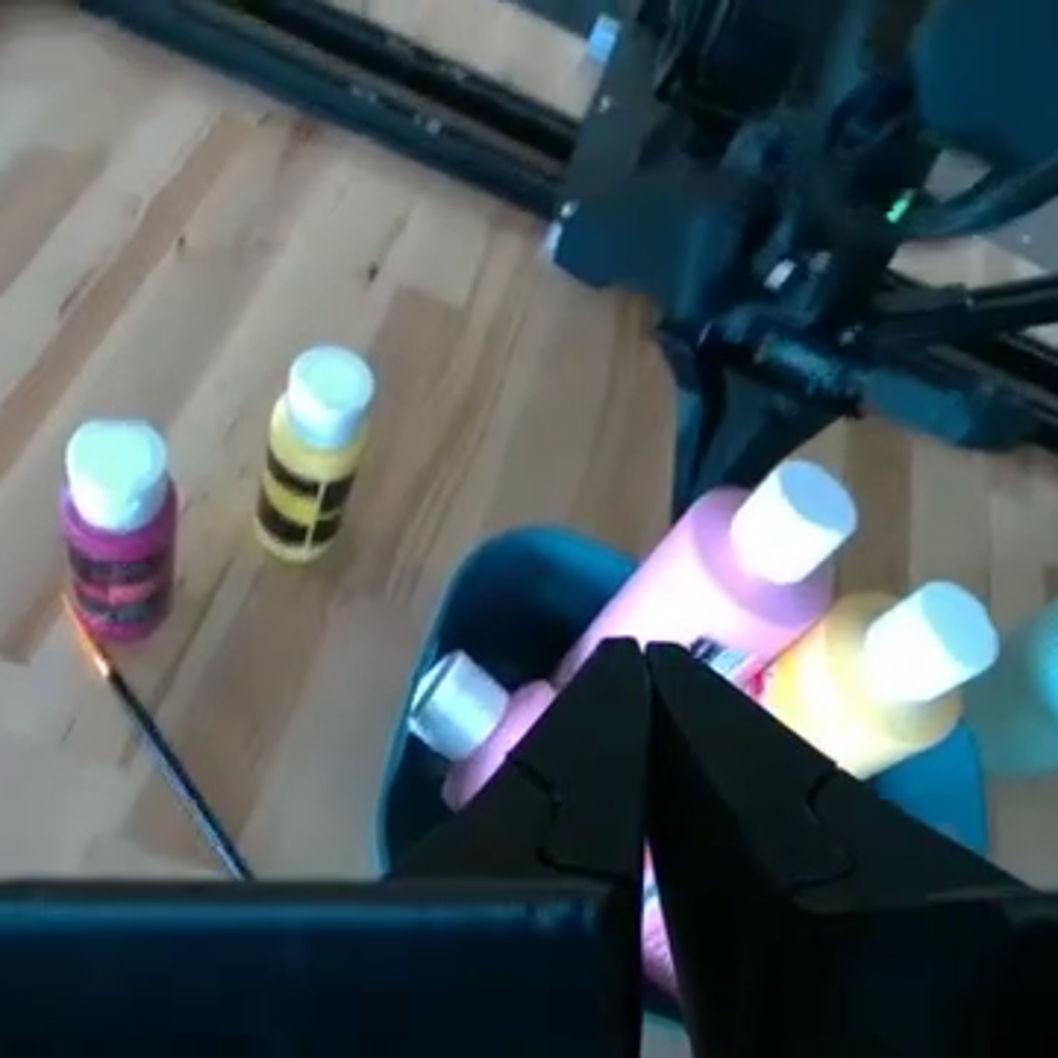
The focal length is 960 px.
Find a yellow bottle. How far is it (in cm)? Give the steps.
Pixel: (318, 421)
Edge pixels: (268, 445), (358, 463)
Apparent span = sqrt((358 - 268)^2 + (463 - 445)^2) = 92 px
Real span ≈ 3.1 cm
Depth = focal length * real span / apparent span = 960 * 3.1 / 92 = 32.3 cm
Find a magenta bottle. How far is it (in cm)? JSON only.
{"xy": [121, 495], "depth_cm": 27.1}
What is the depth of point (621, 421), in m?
0.48
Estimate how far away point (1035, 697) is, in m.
0.41
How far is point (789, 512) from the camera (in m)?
0.26
